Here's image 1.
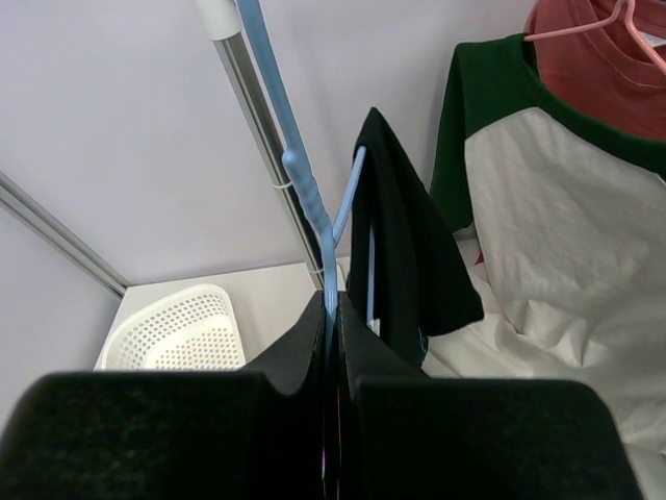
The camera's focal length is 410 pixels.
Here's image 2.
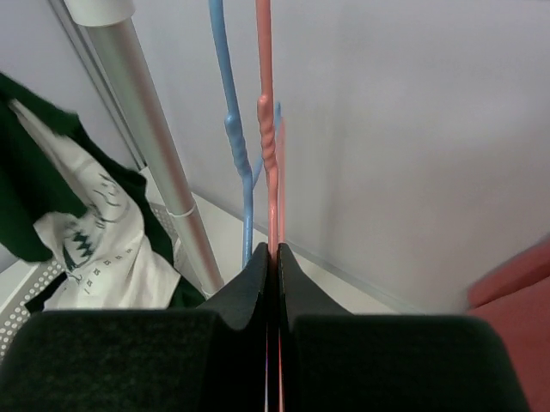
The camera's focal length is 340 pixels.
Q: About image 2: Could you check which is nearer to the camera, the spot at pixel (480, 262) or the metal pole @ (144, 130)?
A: the metal pole @ (144, 130)
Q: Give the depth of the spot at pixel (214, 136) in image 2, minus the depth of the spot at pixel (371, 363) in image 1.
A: 19.7 inches
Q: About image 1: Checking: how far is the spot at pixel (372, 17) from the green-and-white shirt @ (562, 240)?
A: 12.9 inches
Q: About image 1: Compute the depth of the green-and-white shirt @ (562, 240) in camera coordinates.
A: 16.3 inches
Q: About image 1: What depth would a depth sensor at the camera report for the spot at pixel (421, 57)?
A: 19.9 inches
